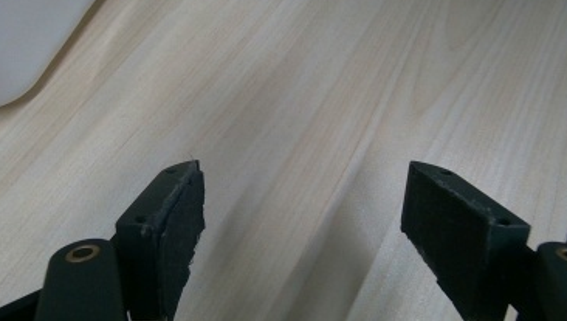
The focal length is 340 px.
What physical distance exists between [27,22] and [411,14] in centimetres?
17.9

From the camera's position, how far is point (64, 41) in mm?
148

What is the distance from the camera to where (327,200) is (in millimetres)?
133

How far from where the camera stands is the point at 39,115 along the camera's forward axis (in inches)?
5.36

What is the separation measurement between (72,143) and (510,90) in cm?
19.2

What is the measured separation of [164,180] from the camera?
83 mm

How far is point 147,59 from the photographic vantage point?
14.8 centimetres

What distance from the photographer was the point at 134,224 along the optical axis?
0.064 meters

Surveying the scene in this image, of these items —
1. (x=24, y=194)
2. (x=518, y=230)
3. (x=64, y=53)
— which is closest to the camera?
(x=518, y=230)

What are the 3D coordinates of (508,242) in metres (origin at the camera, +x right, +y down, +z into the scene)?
(0.045, 0.017, 0.068)

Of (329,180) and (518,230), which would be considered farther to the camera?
(329,180)

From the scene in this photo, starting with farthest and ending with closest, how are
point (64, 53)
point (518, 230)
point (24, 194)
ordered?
point (64, 53) > point (24, 194) > point (518, 230)

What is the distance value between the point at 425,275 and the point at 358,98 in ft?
0.250

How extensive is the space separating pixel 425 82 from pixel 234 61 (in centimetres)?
8.6

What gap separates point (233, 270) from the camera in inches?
4.82

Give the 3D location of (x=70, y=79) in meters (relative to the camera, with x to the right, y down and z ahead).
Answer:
(-0.092, -0.035, 0.142)

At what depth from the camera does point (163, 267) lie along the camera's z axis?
2.59 inches

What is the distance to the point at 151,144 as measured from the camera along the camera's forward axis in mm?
136

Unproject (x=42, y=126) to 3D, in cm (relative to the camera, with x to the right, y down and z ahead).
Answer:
(-9.9, -1.4, 13.5)

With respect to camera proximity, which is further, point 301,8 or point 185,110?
point 301,8

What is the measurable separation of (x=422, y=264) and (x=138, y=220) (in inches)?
4.15

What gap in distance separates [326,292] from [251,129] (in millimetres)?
70
